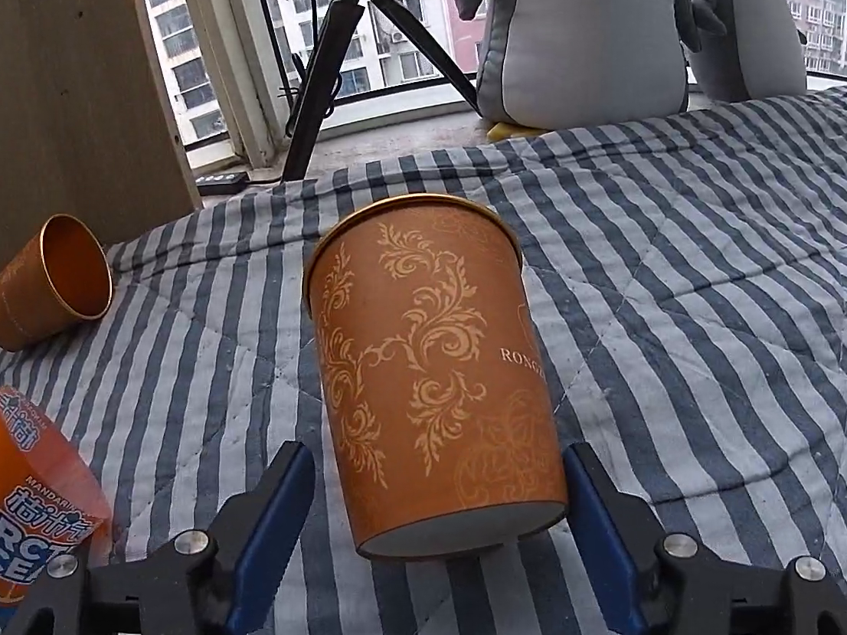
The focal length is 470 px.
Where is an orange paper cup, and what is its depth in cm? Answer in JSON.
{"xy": [438, 402], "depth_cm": 9.8}
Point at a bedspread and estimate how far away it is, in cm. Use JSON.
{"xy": [786, 309], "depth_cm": 16.7}
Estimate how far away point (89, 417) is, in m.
0.189
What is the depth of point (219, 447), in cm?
16.6
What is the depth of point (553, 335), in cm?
18.1
